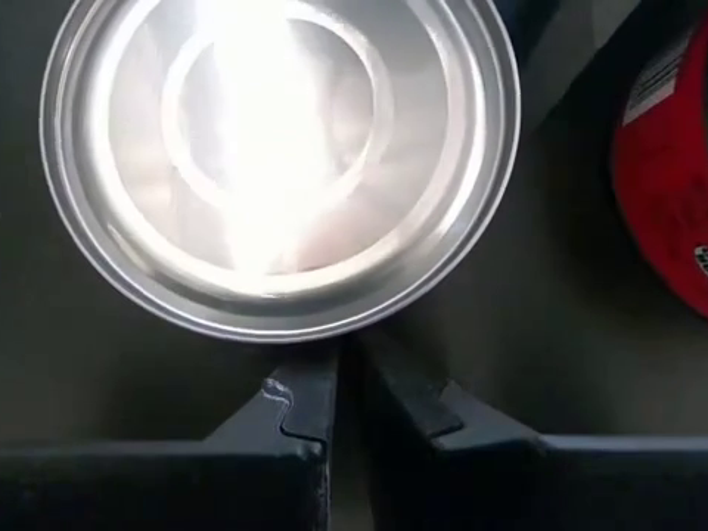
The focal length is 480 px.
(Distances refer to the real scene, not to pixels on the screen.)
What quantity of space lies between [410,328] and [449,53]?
2.41 inches

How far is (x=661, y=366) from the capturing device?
0.396 ft

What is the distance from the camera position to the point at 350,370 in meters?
0.102

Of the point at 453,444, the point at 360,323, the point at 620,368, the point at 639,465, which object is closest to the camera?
the point at 639,465

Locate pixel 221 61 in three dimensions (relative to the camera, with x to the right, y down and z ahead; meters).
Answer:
(-0.028, -0.044, 0.100)

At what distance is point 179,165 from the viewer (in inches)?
3.93

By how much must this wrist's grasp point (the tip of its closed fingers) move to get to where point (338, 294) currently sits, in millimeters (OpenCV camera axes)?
(-3, -13, -11)

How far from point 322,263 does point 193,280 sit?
0.027m

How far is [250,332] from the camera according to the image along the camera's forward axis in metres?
0.095

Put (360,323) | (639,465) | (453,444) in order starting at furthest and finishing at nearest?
1. (360,323)
2. (453,444)
3. (639,465)

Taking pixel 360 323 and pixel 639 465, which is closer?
pixel 639 465

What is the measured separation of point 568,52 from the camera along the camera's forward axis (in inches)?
5.17

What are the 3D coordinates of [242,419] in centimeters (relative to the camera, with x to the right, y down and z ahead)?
(-1.5, 2.0, 6.2)

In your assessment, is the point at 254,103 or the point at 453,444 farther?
the point at 254,103

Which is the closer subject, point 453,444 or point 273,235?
point 453,444

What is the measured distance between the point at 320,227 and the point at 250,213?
15 mm

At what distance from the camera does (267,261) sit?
99 millimetres

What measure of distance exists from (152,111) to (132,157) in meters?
0.011

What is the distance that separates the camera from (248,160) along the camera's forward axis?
0.101 meters

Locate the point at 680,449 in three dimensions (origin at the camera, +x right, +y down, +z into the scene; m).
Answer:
(0.024, 0.013, 0.037)

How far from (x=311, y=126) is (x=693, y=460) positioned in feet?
0.280

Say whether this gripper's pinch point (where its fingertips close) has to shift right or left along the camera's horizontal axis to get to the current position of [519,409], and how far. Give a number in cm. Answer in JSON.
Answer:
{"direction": "right", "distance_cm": 3.9}

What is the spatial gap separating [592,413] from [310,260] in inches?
3.02

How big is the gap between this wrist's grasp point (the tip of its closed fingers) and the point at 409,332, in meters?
0.016

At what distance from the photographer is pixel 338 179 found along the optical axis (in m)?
0.102

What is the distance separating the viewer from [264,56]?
100 mm
